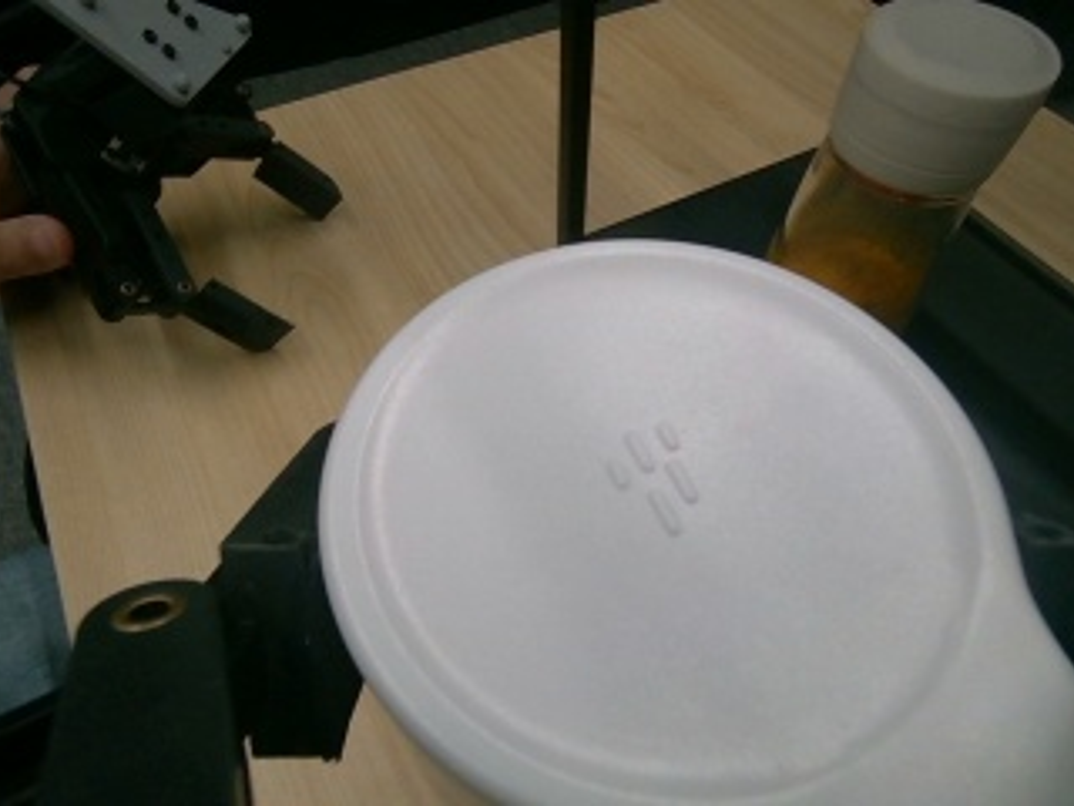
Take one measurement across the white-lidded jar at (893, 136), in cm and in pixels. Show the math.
Actual size ≈ 5.1 cm
Edge pixels: (836, 104), (979, 185)
Apparent size = √((979 − 836)² + (185 − 104)²) = 164 px
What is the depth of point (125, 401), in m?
0.316
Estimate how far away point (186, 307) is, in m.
0.300
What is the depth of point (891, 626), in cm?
6.4
